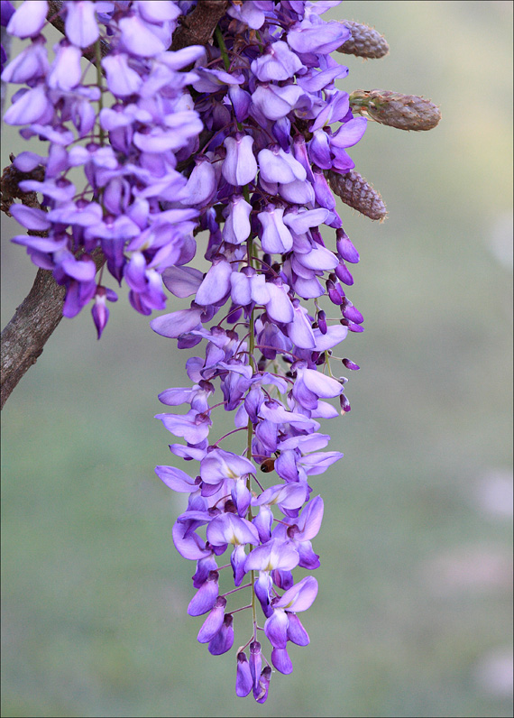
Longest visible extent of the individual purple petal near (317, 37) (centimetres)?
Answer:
2.4
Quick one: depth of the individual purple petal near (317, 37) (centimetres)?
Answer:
40.5
